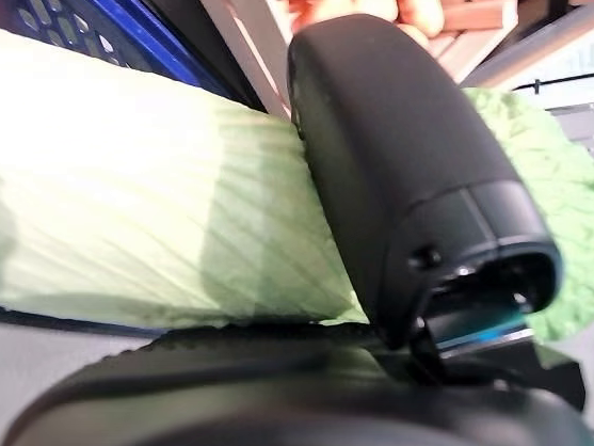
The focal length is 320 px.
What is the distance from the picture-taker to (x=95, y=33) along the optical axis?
344 mm

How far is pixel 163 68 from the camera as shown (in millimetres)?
376

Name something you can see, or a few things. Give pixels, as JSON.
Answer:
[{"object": "cabbage", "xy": [126, 222]}]

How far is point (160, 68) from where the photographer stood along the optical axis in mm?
376

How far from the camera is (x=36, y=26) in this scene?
33.9cm

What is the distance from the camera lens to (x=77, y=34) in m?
0.347

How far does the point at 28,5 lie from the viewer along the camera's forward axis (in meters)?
0.319

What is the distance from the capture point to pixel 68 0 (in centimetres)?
31.3

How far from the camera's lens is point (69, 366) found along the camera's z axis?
1.858 feet
